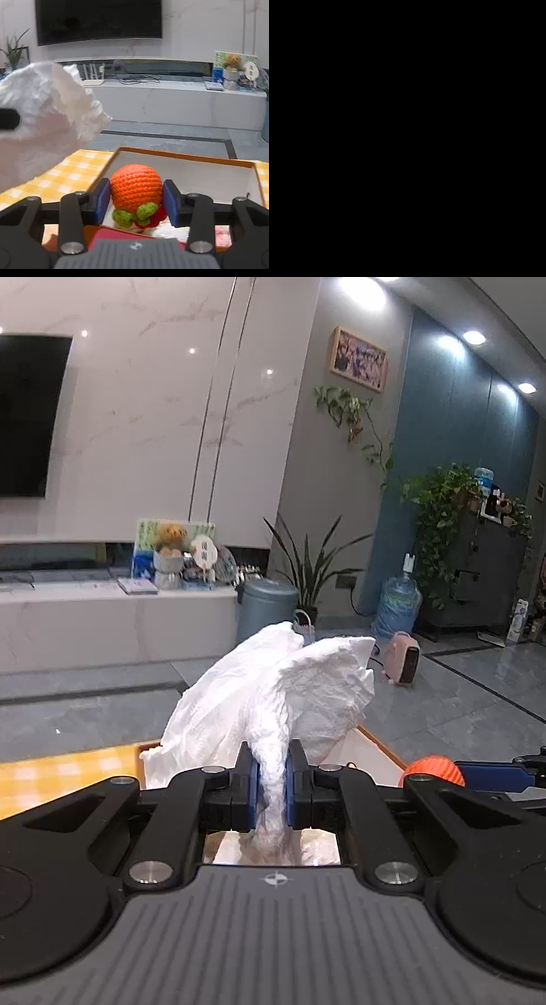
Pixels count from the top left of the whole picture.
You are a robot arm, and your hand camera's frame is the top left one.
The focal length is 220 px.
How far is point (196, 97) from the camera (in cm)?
163.3
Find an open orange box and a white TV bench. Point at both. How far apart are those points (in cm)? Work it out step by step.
Open orange box: pixel (185, 159), depth ≈ 43.2 cm
White TV bench: pixel (170, 102), depth ≈ 169.8 cm
Difference in the image plane ≈ 33.0 cm
Depth difference = 169.8 - 43.2 = 126.6 cm
Total distance = √(difference in the image plane² + depth difference²) = √(33.0² + 126.6²) = 130.8 cm
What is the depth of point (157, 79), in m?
1.851
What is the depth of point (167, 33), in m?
1.683
